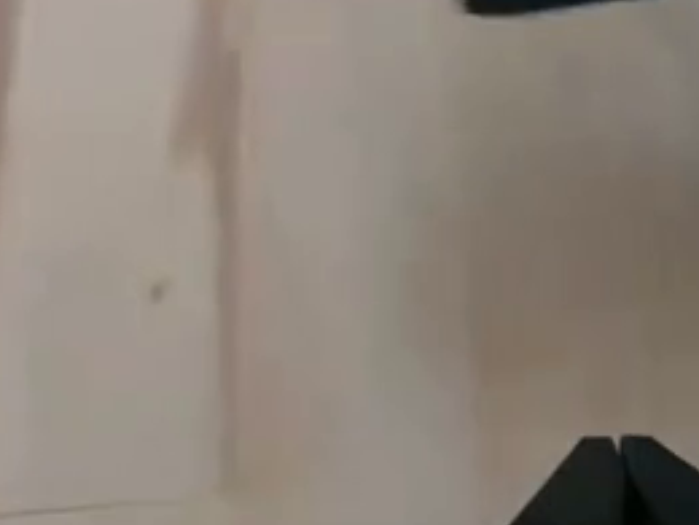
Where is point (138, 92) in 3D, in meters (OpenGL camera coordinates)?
(-0.045, 0.037, -0.208)

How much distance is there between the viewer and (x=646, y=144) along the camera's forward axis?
0.650 feet

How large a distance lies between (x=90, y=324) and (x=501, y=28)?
0.116 metres

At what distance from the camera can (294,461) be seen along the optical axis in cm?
17.0

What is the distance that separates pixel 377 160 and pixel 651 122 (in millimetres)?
66

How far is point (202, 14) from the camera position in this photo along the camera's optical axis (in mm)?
217

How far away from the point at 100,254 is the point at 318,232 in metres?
0.044

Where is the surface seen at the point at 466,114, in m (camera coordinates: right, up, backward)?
(0.028, 0.034, -0.203)

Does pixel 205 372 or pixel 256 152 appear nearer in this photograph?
pixel 205 372

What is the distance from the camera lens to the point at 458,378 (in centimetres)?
17.6

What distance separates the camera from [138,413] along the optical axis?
17.6 centimetres

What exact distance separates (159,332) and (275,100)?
2.33 inches

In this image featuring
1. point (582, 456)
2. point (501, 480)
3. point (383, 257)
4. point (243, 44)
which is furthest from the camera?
point (243, 44)

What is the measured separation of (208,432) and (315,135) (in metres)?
0.070

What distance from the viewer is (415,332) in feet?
0.592

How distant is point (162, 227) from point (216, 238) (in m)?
0.011

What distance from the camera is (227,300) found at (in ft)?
0.609

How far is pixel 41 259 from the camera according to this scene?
191 mm

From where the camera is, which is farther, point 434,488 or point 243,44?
point 243,44

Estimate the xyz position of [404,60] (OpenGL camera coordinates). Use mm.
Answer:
(14, 48, -210)

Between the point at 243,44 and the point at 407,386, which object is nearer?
the point at 407,386

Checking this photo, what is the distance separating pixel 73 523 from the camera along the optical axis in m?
0.168

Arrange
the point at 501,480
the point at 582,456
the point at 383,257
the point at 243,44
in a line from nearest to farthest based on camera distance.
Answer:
the point at 582,456 < the point at 501,480 < the point at 383,257 < the point at 243,44
